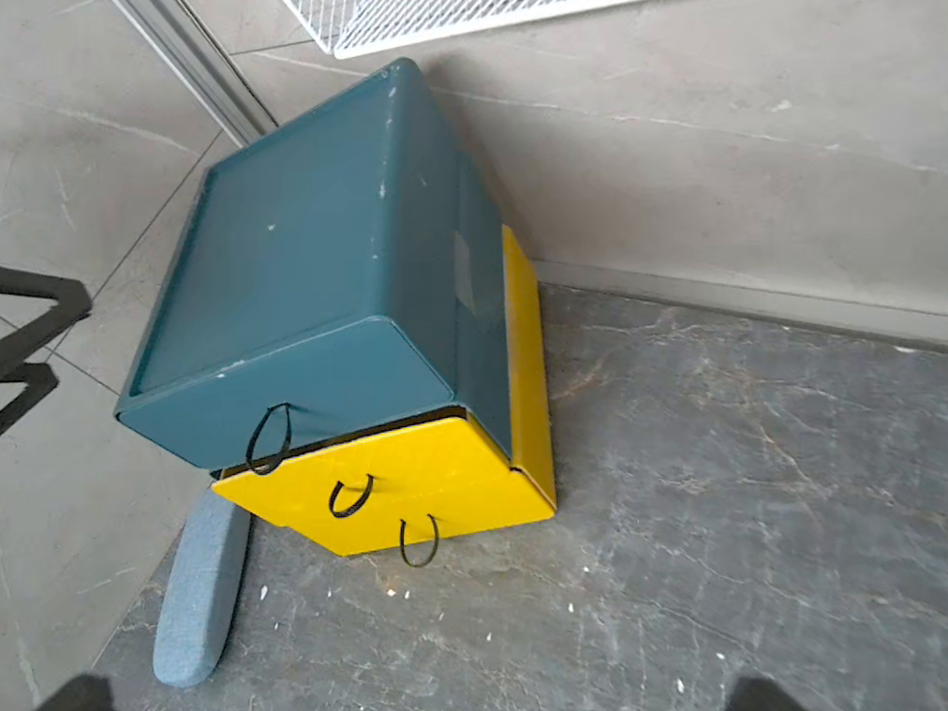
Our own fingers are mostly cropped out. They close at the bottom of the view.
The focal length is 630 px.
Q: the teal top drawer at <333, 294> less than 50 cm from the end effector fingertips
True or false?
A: true
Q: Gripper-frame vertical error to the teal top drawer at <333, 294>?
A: 2.8 cm down
